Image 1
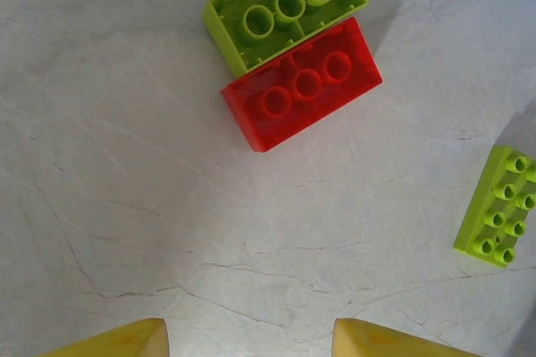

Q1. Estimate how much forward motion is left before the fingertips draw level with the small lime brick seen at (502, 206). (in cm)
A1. 12.3

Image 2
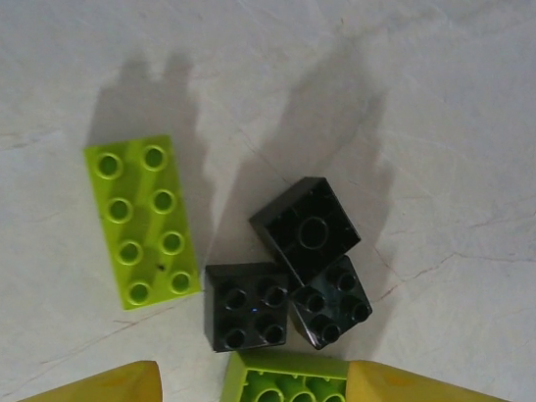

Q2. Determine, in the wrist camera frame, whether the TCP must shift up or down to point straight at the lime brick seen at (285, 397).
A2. down

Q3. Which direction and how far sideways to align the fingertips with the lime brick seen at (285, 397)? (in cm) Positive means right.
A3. 1.5

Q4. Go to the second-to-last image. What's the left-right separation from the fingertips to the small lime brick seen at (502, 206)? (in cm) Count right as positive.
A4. 14.2

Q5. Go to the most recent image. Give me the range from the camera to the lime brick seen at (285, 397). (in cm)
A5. 16.8

